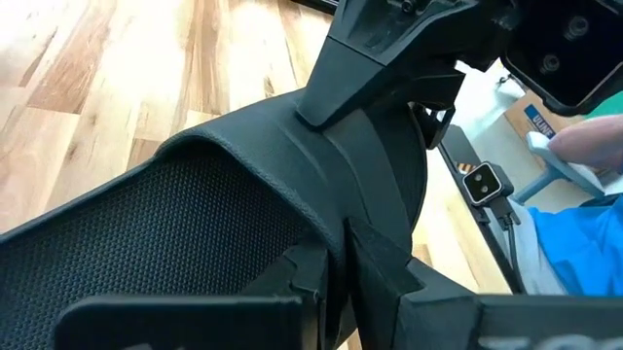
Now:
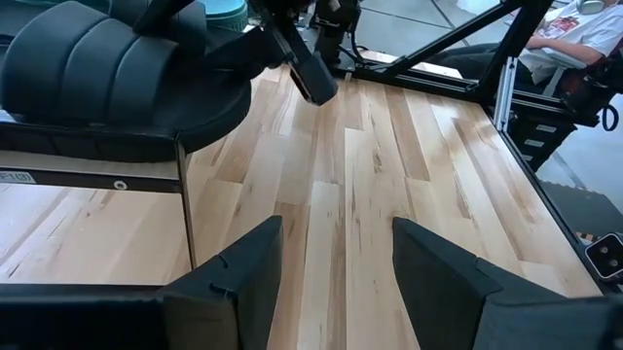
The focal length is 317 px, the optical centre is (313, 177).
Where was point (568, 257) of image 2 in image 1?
[448, 187]
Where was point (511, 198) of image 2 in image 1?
hidden
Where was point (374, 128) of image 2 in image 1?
[265, 48]
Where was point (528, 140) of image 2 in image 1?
hidden
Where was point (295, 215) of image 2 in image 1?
hidden
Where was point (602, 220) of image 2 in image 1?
[458, 148]
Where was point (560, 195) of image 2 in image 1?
hidden
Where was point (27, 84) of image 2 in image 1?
out of view
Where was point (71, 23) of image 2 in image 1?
out of view
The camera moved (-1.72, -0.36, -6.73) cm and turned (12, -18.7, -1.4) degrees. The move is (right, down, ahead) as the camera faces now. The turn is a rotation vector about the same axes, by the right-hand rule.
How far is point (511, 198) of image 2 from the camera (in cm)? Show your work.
Match in image 1: hidden, so can't triangulate
Depth ≈ 49.0 cm
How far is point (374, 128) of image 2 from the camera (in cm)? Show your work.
Match in image 1: (265, 48)
Lens distortion: small
With the camera's turn undone = (265, 48) rotated by (-12, 18.7, 1.4) degrees = (372, 120)
Shift in y = 120 - 128 = -8 px, too small to triangulate
Depth ≈ 56.6 cm
